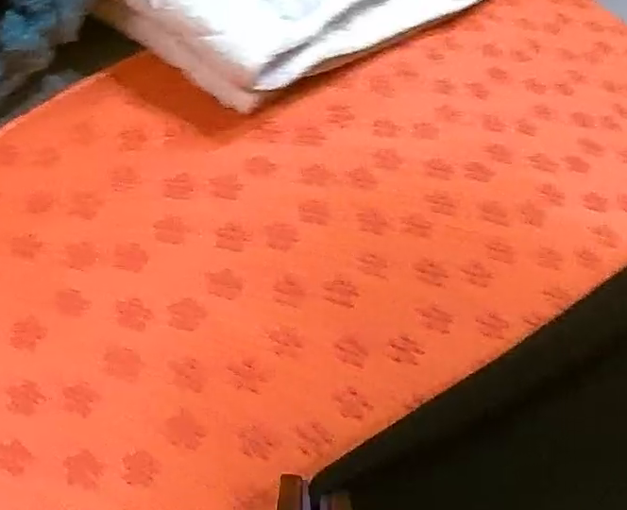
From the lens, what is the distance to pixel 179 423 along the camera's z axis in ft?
0.603

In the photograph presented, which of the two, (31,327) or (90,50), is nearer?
(31,327)

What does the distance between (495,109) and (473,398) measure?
143 millimetres

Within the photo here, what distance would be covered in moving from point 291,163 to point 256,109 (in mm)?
28

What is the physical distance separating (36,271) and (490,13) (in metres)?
0.255

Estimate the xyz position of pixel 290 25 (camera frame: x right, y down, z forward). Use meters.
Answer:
(-0.008, -0.080, 0.235)

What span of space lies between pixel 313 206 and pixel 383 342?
54mm

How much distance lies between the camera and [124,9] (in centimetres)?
23.7

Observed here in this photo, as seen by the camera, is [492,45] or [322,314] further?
[492,45]

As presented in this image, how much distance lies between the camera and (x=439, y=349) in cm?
21.5

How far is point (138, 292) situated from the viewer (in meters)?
0.204

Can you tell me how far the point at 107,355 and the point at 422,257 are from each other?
4.26 inches

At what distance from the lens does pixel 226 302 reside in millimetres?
209

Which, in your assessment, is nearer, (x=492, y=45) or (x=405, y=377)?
(x=405, y=377)

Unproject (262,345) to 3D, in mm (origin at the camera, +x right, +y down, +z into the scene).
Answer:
(-15, 26, 204)

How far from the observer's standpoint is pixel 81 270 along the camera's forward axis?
204 millimetres

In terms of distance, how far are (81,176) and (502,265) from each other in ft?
0.486

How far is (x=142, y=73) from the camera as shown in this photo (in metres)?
0.256

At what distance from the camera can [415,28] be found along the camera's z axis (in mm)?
295

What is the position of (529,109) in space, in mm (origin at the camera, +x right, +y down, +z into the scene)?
(95, -66, 297)

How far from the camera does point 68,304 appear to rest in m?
0.196
